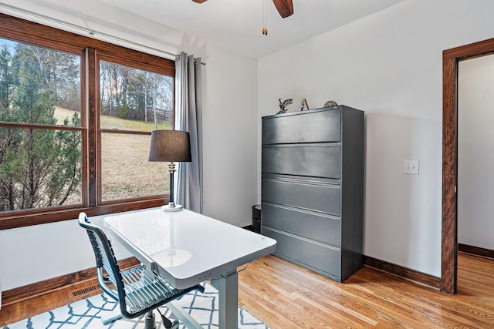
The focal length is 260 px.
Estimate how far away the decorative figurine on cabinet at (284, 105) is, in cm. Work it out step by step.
Edge pixels: (278, 102), (293, 102)
Physical size ≈ 17.5 cm
Apparent size = 293 - 278 = 15 px
Distance from the camera = focal length * physical size / apparent size = 260 * 17.5 / 15 = 303.3 cm
